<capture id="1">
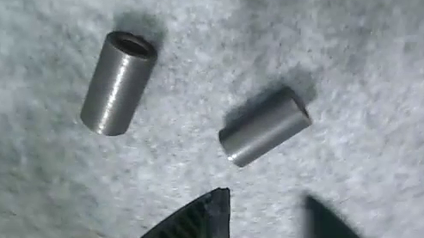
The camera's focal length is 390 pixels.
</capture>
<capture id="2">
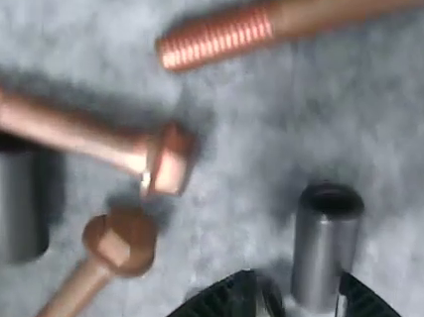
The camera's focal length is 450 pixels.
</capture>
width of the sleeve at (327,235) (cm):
1.8
